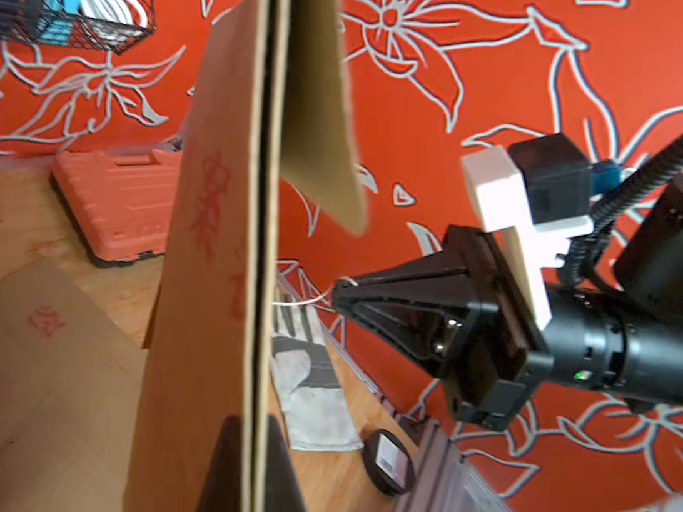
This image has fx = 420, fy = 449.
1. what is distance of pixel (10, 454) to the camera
14.5 inches, roughly.
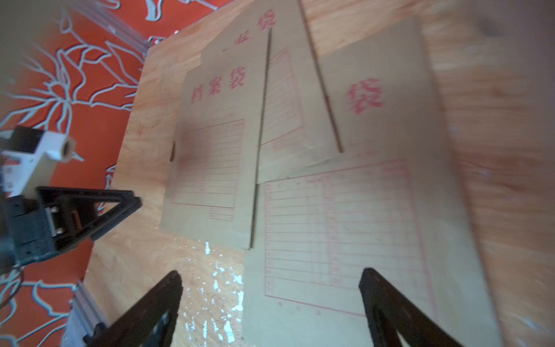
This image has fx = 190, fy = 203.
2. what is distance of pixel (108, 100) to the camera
24.4 inches, roughly.
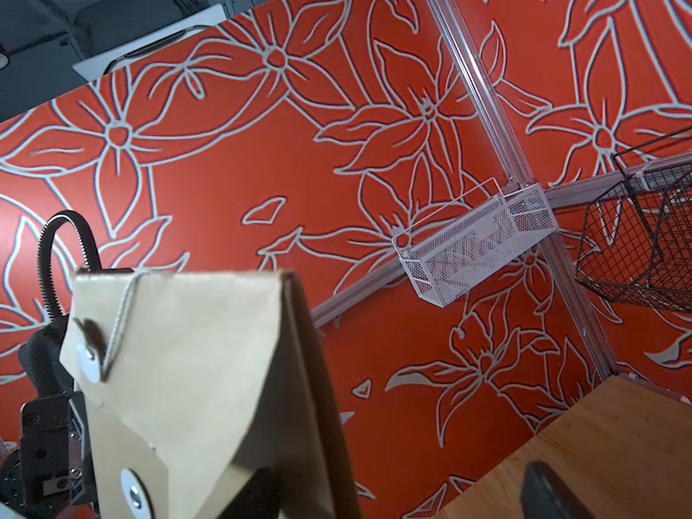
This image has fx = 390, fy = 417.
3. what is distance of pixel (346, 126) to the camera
29.5 inches, roughly.
